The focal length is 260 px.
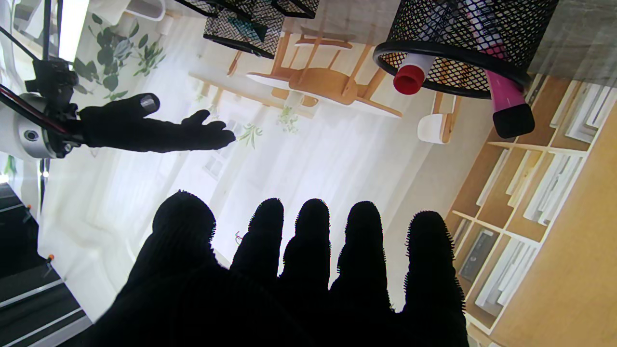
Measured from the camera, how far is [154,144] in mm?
334

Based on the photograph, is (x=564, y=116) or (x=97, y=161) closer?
(x=564, y=116)

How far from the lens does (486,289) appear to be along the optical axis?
13.97 inches

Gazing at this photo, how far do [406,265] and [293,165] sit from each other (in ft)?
0.892

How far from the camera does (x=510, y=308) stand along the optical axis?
34.0cm

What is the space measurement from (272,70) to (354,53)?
214mm

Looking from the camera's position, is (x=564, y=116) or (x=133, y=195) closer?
(x=564, y=116)

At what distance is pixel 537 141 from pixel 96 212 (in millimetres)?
1243

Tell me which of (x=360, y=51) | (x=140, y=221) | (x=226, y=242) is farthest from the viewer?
(x=140, y=221)

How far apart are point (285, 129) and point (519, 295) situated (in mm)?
465

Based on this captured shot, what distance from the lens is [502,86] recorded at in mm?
140

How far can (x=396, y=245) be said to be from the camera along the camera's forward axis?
1.368 feet

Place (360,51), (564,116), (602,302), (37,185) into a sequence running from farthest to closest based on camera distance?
(37,185), (360,51), (564,116), (602,302)

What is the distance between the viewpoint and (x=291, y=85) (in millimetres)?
579

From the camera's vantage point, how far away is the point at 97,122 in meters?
0.319

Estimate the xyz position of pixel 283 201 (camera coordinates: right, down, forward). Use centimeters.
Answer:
(-3.6, 4.9, 53.5)

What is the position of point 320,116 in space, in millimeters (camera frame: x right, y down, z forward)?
(37, -119, 522)

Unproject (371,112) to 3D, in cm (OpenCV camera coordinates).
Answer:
(12.6, -11.7, 47.1)

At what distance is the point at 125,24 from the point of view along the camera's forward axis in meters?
1.013

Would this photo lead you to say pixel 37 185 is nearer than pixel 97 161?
No

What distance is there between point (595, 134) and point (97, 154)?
1.349m

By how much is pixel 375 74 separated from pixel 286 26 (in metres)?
0.238

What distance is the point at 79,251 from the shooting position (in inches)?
38.53
